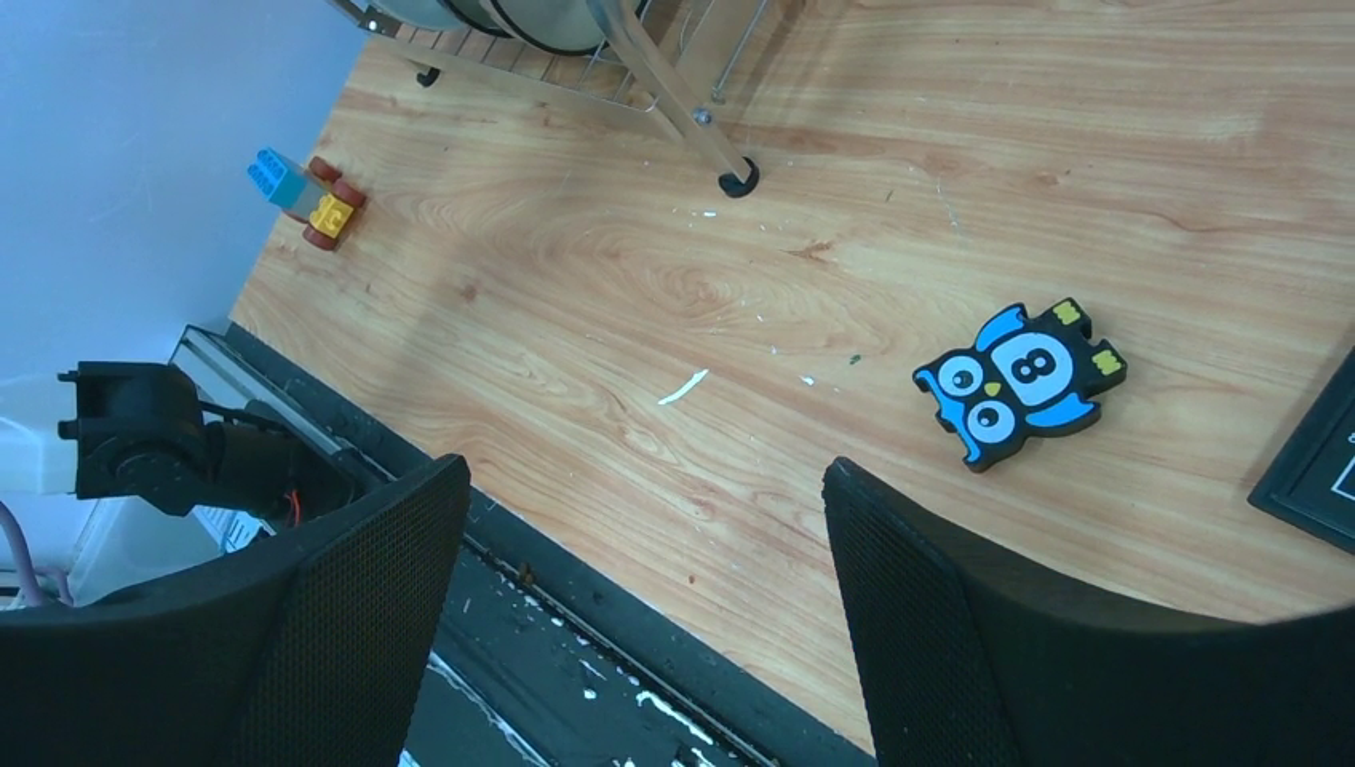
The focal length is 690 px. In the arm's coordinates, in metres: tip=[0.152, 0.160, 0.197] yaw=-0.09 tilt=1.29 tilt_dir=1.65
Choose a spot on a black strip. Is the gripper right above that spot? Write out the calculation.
Black strip: at (735, 707)
Spot straight below the gripper: (881, 560)
Offset right in the picture: about -0.075 m
Offset up in the picture: about -0.061 m
Picture right, in the arm's axes = (cos(yaw), sin(yaw)) = (cos(-0.09), sin(-0.09)) = (0.996, -0.090)
Picture up, in the arm's axes = (-sin(yaw), cos(yaw)) = (0.090, 0.996)
Move = offset right * picture right + offset up * picture up = -0.075 * (0.996, -0.090) + (-0.061) * (0.090, 0.996) = (-0.080, -0.054) m
New position = tip + move = (0.152, 0.160) + (-0.080, -0.054) = (0.072, 0.106) m
Distance to move = sqrt((-0.080)^2 + (-0.054)^2) = 0.097 m
Lined up (within 0.02 m)? 0.097 >= 0.02, so no
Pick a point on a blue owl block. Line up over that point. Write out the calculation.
Blue owl block: at (1013, 387)
Spot straight below the gripper: (881, 560)
Offset right in the picture: about 0.065 m
Offset up in the picture: about 0.061 m
Picture right, in the arm's axes = (cos(yaw), sin(yaw)) = (cos(-0.09), sin(-0.09)) = (0.996, -0.090)
Picture up, in the arm's axes = (-sin(yaw), cos(yaw)) = (0.090, 0.996)
Move = offset right * picture right + offset up * picture up = 0.065 * (0.996, -0.090) + 0.061 * (0.090, 0.996) = (0.070, 0.055) m
New position = tip + move = (0.152, 0.160) + (0.070, 0.055) = (0.222, 0.215) m
Distance to move = sqrt(0.070^2 + 0.055^2) = 0.089 m
Lined up before the move (within 0.02 m)? 0.089 >= 0.02, so no
